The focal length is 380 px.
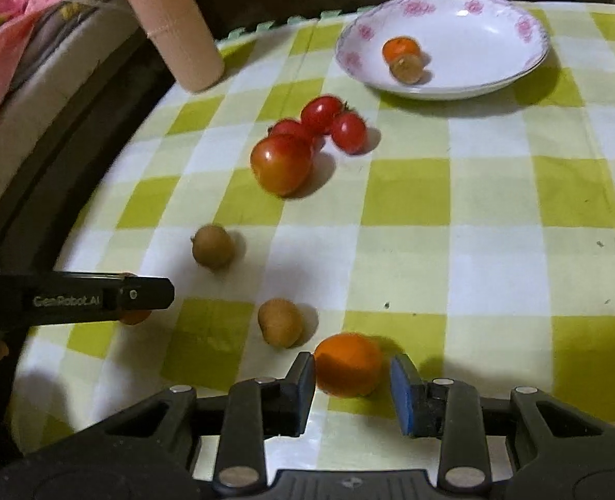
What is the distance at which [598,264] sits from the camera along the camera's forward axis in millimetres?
164

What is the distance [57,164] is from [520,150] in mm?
410

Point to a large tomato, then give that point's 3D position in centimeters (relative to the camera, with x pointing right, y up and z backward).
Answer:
(280, 164), at (-1.7, 5.4, -23.9)

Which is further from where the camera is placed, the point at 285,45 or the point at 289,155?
the point at 285,45

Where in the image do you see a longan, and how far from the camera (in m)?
(408,69), 0.262 m

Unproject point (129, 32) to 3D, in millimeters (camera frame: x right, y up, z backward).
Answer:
(-228, 271, -390)

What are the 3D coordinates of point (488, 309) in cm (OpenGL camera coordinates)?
(9.1, -3.0, -17.7)

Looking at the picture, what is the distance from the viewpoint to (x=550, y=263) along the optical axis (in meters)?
0.18

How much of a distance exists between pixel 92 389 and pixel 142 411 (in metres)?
0.20

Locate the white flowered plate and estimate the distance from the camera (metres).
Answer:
[493, 43], 0.273 metres

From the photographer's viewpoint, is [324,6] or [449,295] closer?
[449,295]

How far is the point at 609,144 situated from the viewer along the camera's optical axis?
19.6cm

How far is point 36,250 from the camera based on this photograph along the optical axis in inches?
12.10

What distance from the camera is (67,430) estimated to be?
8.46 inches

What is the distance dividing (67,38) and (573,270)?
19.38 inches

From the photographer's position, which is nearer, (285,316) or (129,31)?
(285,316)

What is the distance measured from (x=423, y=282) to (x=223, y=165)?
189mm

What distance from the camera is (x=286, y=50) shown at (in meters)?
0.38

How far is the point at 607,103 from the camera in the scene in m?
0.21

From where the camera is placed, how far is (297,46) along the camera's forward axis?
379mm

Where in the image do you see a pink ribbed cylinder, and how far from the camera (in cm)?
[170, 12], 30.4 cm
